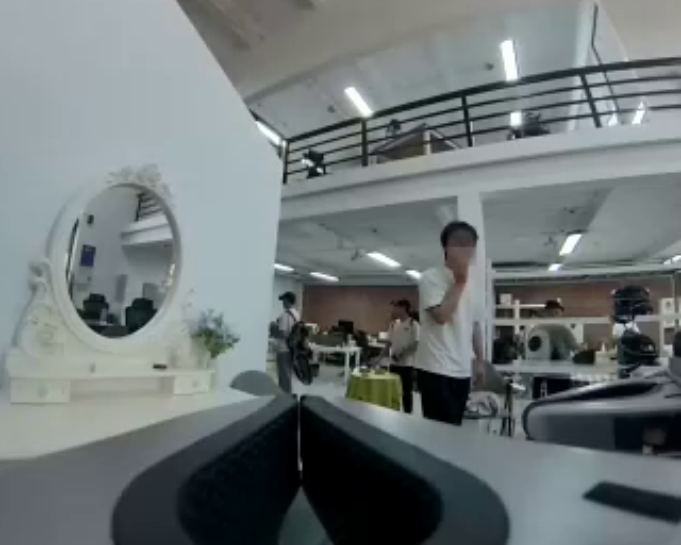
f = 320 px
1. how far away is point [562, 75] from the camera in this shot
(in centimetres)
272.1
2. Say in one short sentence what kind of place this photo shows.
It shows a large, open indoor workspace with an upper level behind a railing.
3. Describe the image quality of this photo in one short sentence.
The photo is somewhat soft and low in detail, with wide-angle distortion.
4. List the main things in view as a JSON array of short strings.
["oval mirror", "white dressing table", "potted plant", "people", "backpack", "table with green cloth", "black railing", "ceiling lights", "shelves", "black gripper"]
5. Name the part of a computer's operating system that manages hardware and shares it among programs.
The kernel
